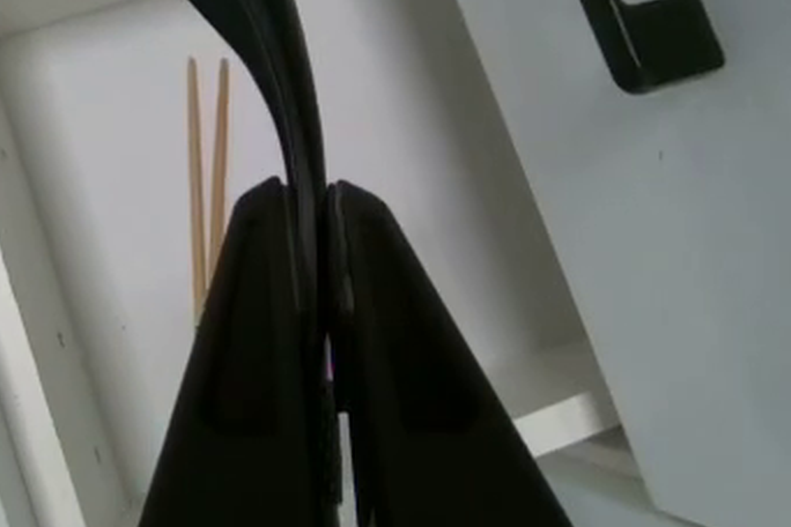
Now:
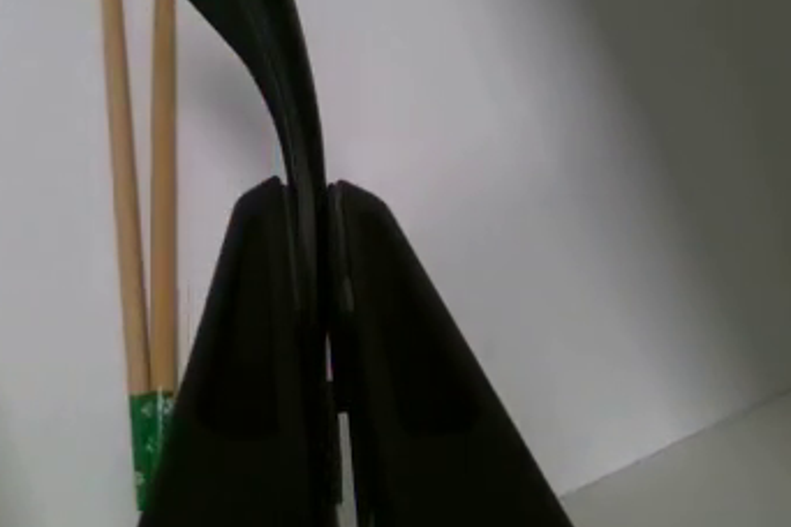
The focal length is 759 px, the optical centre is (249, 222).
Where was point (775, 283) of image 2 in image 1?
[544, 279]
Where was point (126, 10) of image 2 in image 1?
[203, 122]
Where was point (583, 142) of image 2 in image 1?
[445, 200]
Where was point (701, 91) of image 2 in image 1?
[511, 174]
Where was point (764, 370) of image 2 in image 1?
[535, 325]
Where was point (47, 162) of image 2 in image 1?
[160, 202]
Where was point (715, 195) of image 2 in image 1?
[515, 231]
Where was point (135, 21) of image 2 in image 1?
[208, 128]
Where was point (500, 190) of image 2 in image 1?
[398, 224]
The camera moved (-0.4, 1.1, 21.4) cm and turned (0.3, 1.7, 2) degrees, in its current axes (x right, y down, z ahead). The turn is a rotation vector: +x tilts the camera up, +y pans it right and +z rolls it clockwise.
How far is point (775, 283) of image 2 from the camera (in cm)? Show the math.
Match in image 1: (544, 279)
Lens distortion: too large to triangulate
Estimated depth ≈ 23.5 cm
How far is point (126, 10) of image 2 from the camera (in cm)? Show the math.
Match in image 1: (203, 122)
Lens distortion: small
Corrected for the turn = (203, 122) rotated by (-0.3, -1.7, -2) degrees = (177, 128)
Parallax in y = 128 - 10 = 118 px
Pixels from centre = 128 - 222 = -94 px
Depth = (focal length · move down - pixels from centre · move ahead) / parallax = (759 · 1.1 - (-94) · 21.4) / 118 = (834.9 - (-2011.6)) / 118 = 2846.5 / 118 = 24.1 cm
